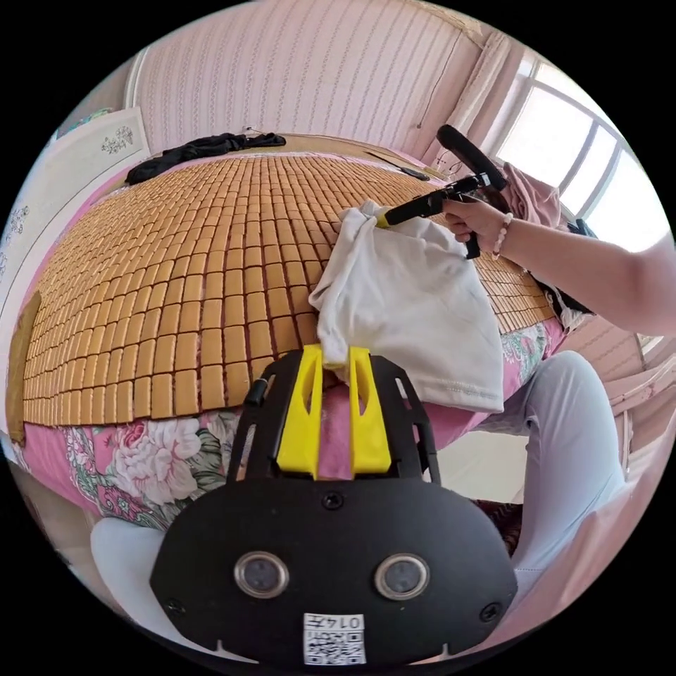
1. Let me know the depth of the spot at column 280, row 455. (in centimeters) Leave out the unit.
6.2
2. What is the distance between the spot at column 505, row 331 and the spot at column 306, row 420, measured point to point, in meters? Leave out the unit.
0.391
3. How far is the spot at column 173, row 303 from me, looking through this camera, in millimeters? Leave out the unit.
178
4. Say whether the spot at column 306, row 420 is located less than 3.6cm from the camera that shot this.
nope
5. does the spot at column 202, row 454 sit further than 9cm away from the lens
yep
